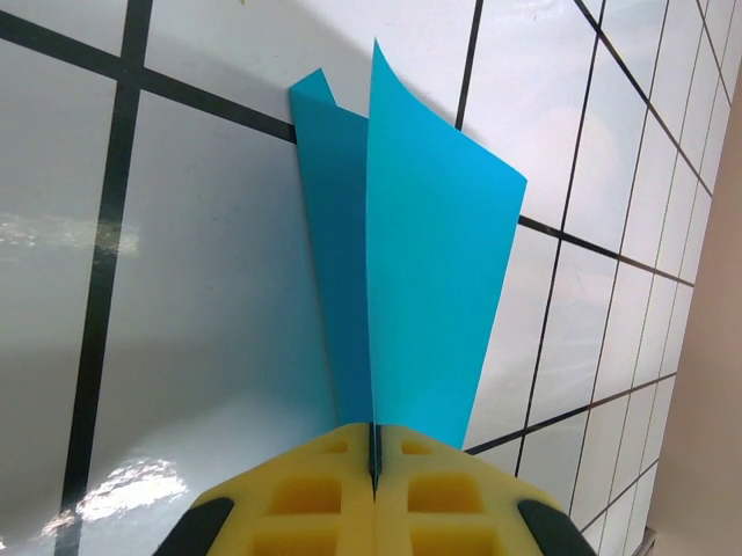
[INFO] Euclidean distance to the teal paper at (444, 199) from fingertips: 8cm
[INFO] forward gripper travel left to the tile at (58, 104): 1cm
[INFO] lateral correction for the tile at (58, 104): Left
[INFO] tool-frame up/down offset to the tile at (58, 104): Up by 7cm
